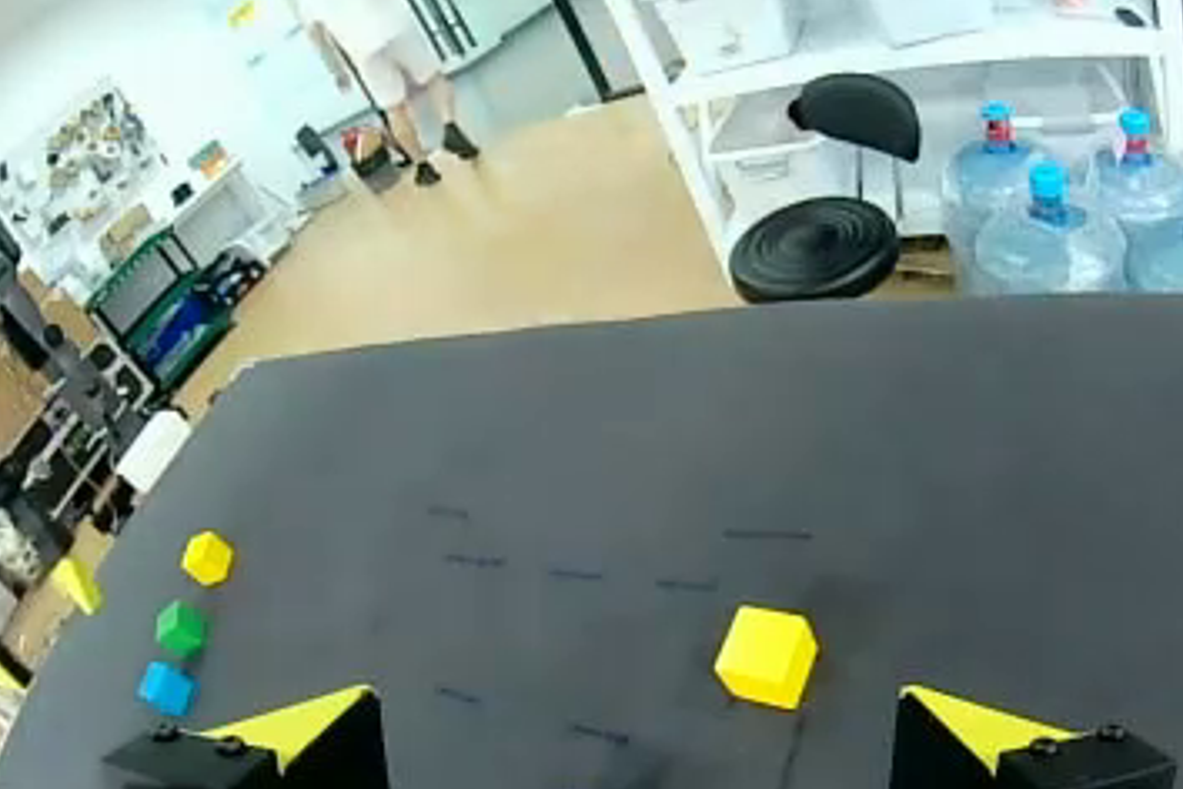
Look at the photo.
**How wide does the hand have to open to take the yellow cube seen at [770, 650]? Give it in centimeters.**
3.6 cm wide.

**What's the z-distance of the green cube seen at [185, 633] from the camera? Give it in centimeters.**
Its depth is about 45.3 cm.

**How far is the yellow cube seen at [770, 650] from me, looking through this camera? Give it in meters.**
0.274 m, roughly.

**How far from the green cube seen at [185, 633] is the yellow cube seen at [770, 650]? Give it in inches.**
I get 18.2 in.

